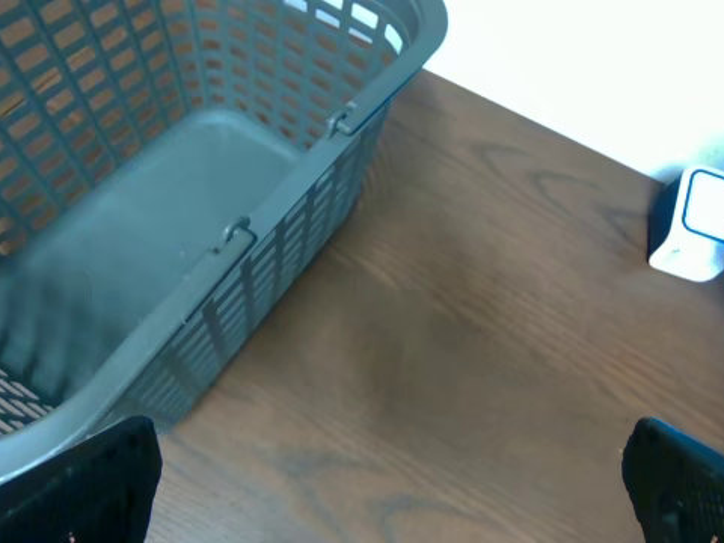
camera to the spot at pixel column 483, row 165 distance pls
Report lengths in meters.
Depth: 0.654m.
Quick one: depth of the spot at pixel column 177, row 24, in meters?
I'd estimate 0.495m.
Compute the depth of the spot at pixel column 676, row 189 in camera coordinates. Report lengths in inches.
I'd say 23.3in.
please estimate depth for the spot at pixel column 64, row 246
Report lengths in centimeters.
The camera is 50.5cm from the spot at pixel column 64, row 246.
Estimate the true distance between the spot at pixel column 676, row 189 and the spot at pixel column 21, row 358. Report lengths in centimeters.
~73.6cm
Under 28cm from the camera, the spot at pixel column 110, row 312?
no
